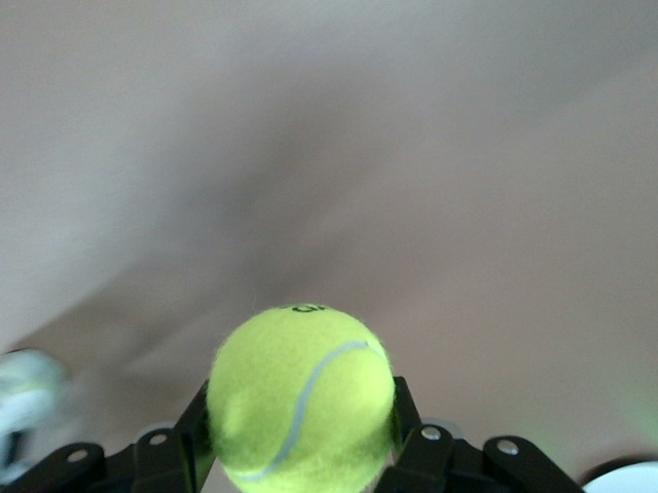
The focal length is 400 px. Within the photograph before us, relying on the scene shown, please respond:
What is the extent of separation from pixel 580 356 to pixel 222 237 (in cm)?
39.4

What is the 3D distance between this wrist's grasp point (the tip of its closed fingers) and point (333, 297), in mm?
222

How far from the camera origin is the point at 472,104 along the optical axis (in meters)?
0.300

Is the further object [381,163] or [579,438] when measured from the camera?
[579,438]

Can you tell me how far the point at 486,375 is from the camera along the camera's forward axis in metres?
0.438

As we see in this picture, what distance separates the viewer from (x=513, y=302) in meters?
0.390

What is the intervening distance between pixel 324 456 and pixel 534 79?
0.975 ft

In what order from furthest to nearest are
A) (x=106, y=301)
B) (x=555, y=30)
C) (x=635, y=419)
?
(x=635, y=419) → (x=106, y=301) → (x=555, y=30)

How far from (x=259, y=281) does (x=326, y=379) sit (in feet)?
0.872

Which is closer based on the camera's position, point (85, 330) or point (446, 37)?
point (446, 37)

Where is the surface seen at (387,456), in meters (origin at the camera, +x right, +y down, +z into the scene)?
(0.019, 0.069, 0.131)

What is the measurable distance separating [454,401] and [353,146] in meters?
0.319

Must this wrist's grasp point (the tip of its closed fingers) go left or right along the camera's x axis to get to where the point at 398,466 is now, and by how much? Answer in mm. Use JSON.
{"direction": "right", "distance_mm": 27}

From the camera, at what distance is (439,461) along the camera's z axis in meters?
0.099

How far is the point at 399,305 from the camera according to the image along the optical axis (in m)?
0.391

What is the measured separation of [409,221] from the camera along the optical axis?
1.138 feet

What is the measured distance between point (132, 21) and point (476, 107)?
0.255 metres

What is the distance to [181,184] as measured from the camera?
0.329m

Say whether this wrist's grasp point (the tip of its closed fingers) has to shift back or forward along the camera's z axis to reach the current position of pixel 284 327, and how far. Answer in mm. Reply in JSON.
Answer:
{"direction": "back", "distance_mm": 33}

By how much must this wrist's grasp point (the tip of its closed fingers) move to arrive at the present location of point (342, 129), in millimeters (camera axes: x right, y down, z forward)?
(20, -152, 145)

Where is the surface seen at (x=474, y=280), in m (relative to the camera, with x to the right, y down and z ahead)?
(0.136, 0.031, 0.377)

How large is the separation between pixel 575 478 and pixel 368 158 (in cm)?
52.6

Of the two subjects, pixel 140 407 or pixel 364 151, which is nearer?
pixel 364 151

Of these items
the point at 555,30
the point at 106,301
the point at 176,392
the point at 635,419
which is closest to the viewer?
the point at 555,30

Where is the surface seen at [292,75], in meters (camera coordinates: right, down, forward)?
(-0.028, -0.126, 0.289)

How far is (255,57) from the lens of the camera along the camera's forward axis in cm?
28.3

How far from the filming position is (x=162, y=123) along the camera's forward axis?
306mm
